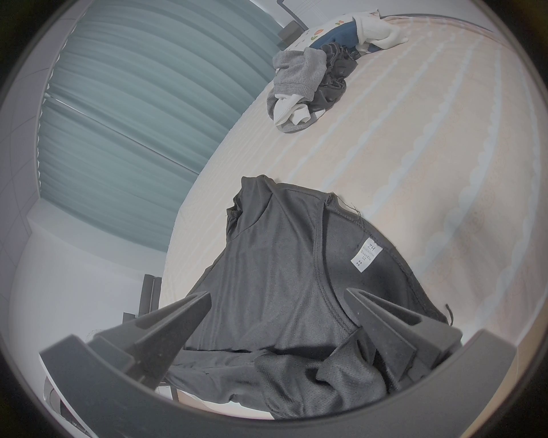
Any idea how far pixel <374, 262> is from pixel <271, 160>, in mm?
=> 296mm
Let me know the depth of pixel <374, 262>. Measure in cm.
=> 12.1cm
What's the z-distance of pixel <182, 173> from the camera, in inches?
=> 58.1in
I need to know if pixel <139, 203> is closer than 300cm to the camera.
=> Yes
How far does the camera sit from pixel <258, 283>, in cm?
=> 21.3cm
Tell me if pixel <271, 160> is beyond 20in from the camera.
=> No
